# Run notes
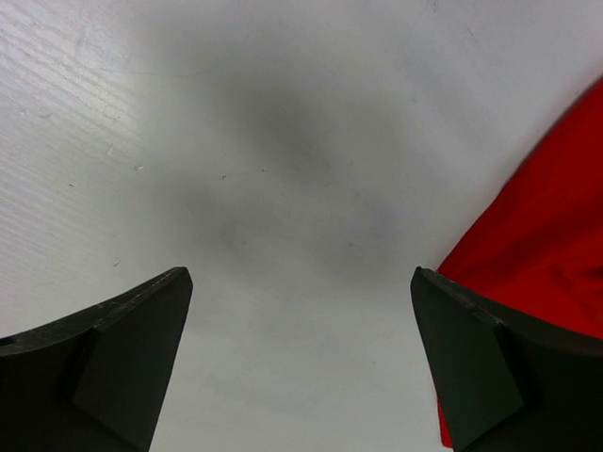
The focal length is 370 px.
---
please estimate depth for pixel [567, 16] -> 0.155 m.
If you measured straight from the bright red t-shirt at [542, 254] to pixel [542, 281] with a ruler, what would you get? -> 0.052 m.
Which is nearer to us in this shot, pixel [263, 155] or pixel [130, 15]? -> Pixel [130, 15].
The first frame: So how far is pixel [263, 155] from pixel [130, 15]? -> 0.070 m.
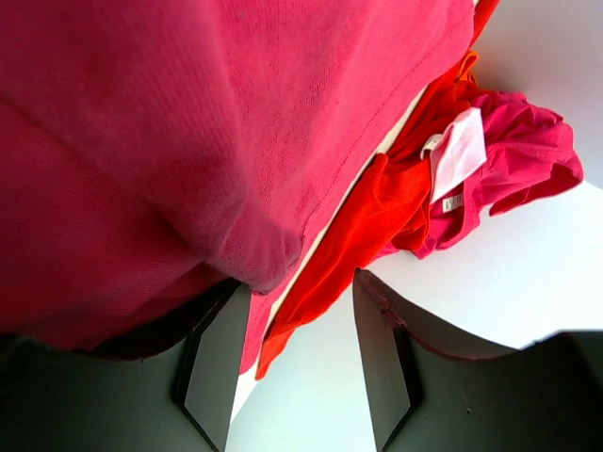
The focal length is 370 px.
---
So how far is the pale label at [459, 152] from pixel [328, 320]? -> 0.358 m.
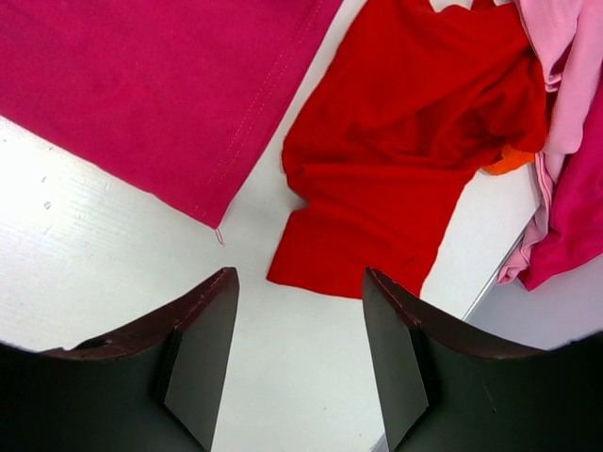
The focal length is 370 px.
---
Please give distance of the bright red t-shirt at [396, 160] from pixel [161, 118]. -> 0.176 m.
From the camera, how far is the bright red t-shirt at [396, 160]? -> 0.295 m.
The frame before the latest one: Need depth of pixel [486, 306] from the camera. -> 0.580 m.
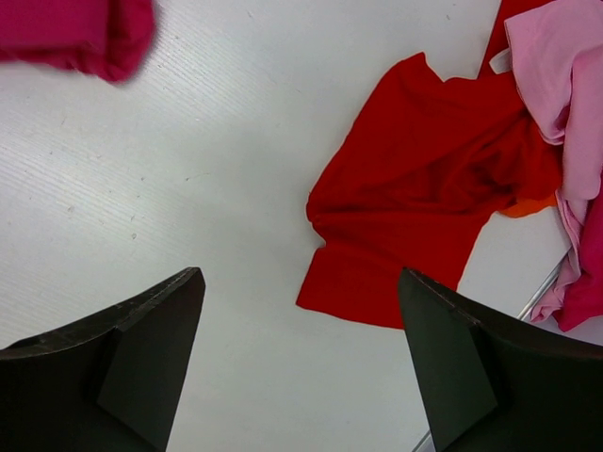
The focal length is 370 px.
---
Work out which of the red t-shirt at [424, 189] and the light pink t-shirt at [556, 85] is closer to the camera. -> The light pink t-shirt.
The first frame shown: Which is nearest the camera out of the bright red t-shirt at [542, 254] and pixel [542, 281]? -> The bright red t-shirt at [542, 254].
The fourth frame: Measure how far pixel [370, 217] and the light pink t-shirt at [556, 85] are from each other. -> 0.175 m.
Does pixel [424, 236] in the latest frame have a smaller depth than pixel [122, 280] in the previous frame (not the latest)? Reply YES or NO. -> NO.
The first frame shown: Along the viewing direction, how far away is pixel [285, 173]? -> 0.169 m.
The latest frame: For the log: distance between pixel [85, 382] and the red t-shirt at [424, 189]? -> 0.324 m.
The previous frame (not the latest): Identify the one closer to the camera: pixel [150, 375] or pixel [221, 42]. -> Pixel [150, 375].
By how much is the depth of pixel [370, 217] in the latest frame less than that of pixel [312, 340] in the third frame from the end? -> 0.275 m.
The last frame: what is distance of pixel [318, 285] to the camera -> 0.361 m.
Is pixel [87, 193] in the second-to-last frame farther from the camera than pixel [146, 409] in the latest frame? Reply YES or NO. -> YES.
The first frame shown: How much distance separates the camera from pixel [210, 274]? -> 0.190 m.
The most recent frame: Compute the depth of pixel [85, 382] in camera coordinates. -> 0.071 m.
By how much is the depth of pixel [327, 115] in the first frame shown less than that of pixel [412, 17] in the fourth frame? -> 0.157 m.
